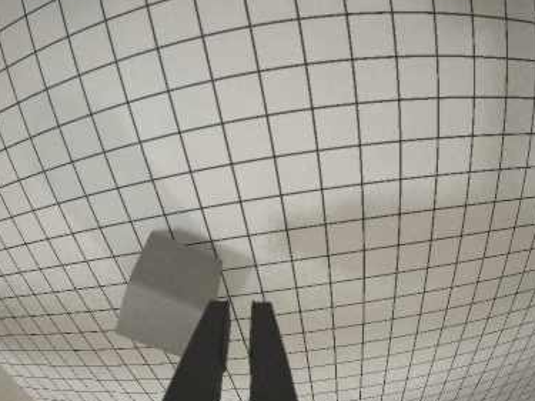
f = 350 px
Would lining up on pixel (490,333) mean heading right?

yep

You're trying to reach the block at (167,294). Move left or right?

Left, judging by the image.

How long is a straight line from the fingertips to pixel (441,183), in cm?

It measures 12.7 cm.

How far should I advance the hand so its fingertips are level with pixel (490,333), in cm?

That'd be 6.2 cm.

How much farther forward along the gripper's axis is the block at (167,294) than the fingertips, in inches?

The block at (167,294): 0.6 in.

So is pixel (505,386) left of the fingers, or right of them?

The answer is right.

